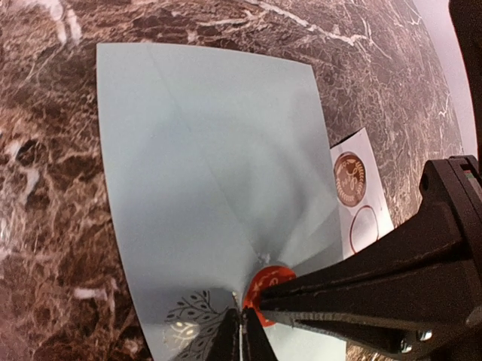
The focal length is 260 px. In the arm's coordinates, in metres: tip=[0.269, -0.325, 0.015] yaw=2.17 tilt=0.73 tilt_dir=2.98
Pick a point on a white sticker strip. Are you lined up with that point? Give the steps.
White sticker strip: at (360, 203)
Where the gripper would land if lowered straight down: (233, 313)
Gap right in the image: about 0.093 m
Gap up in the image: about 0.044 m
Image right, in the arm's axes = (cos(yaw), sin(yaw)) = (cos(2.17), sin(2.17)) = (-0.564, 0.826)
Image up, in the arm's axes = (-sin(yaw), cos(yaw)) = (-0.826, -0.564)
Move = gap right * image right + gap up * image up = 0.093 * (-0.564, 0.826) + 0.044 * (-0.826, -0.564) = (-0.089, 0.052) m
Goal = tip + move = (0.269, -0.325) + (-0.089, 0.052) = (0.180, -0.273) m
Length of the move = sqrt((-0.089)^2 + 0.052^2) = 0.103 m
Lined up (within 0.02 m)? 0.103 >= 0.02, so no
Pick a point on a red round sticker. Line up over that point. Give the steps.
Red round sticker: at (269, 287)
Where the gripper would land if lowered straight down: (233, 313)
Gap right in the image: about 0.011 m
Gap up in the image: about 0.012 m
Image right, in the arm's axes = (cos(yaw), sin(yaw)) = (cos(2.17), sin(2.17)) = (-0.564, 0.826)
Image up, in the arm's axes = (-sin(yaw), cos(yaw)) = (-0.826, -0.564)
Move = gap right * image right + gap up * image up = 0.011 * (-0.564, 0.826) + 0.012 * (-0.826, -0.564) = (-0.016, 0.002) m
Goal = tip + move = (0.269, -0.325) + (-0.016, 0.002) = (0.253, -0.323) m
Length of the move = sqrt((-0.016)^2 + 0.002^2) = 0.016 m
Lined up before moving (within 0.02 m)? 0.016 < 0.02, so yes
